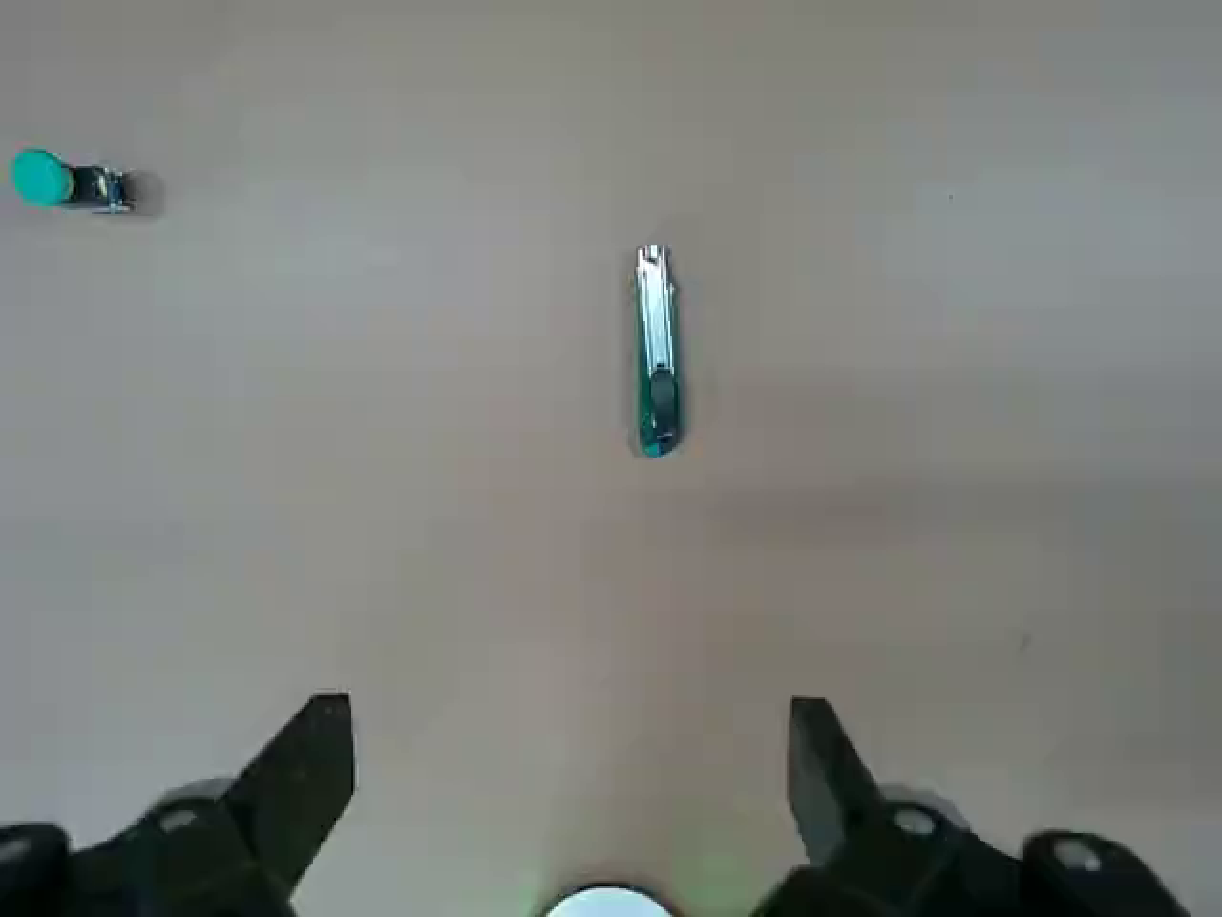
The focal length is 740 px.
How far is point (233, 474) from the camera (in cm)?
64.5
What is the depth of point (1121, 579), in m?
0.651
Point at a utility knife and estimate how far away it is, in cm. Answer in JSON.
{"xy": [653, 348], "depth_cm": 60.4}
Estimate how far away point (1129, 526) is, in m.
0.641
